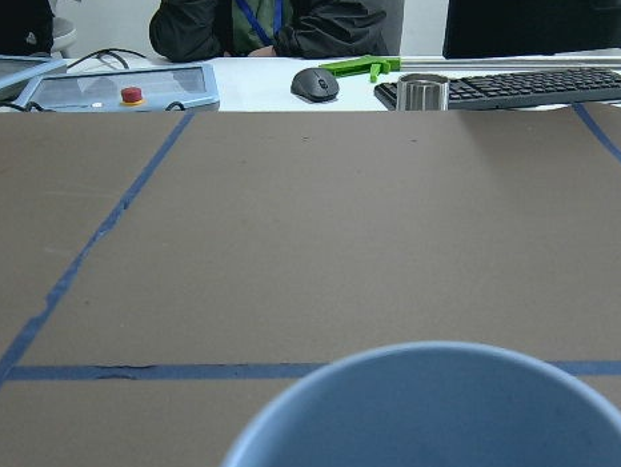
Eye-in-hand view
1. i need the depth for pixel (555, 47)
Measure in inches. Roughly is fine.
Its depth is about 28 in.
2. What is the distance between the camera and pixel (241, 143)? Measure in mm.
It's roughly 577 mm from the lens.
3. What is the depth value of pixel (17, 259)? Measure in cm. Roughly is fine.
Depth: 40 cm.
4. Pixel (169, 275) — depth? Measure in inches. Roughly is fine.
Pixel (169, 275) sits about 15 in away.
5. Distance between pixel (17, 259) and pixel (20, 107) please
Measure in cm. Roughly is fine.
Roughly 60 cm in a straight line.
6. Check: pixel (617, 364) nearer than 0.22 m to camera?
No.
